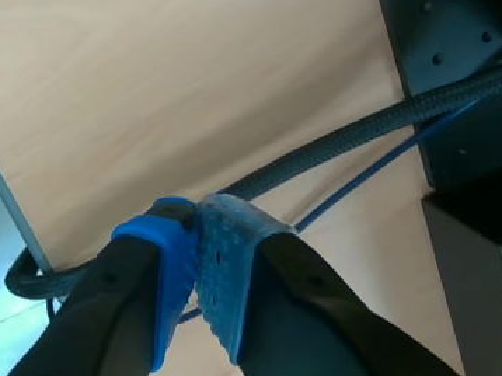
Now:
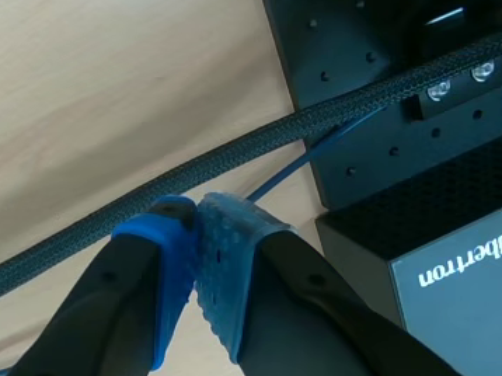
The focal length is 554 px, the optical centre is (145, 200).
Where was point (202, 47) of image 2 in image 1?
[314, 34]
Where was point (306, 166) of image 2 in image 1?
[414, 148]
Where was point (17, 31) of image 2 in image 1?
[138, 28]
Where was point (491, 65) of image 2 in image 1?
out of view
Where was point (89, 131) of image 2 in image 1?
[203, 119]
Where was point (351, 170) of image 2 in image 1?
[460, 151]
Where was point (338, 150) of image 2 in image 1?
[448, 132]
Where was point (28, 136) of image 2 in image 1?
[148, 125]
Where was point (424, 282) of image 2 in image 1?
out of view
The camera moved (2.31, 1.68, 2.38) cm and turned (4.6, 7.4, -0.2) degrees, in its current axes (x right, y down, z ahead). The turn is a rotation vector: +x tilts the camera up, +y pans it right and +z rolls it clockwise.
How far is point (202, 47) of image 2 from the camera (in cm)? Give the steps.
In image 1: (314, 34)
Lens distortion: small
Without the rotation = (314, 34) rotated by (-4.6, -7.4, 0.2) degrees = (236, 86)
Disparity in y = 86 - 47 = 39 px
Pixels from centre = 86 - 200 = -114 px
Depth = (focal length * move down - pixels from centre * move ahead) / disparity = (554 * 1.68 - (-114) * 2.38) / 39 = (930.72 - (-271.32)) / 39 = 1202.04 / 39 = 30.8 cm
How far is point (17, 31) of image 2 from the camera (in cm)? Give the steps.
In image 1: (138, 28)
Lens distortion: small
Without the rotation = (138, 28) rotated by (-4.6, -7.4, 0.2) degrees = (67, 74)
Disparity in x = 67 - 17 = 50 px
Pixels from centre = 67 - 145 = -78 px
Depth = (focal length * move right - pixels from centre * move ahead) / disparity = (554 * 2.31 - (-78) * 2.38) / 50 = (1279.74 - (-185.64)) / 50 = 1465.38 / 50 = 29.3 cm
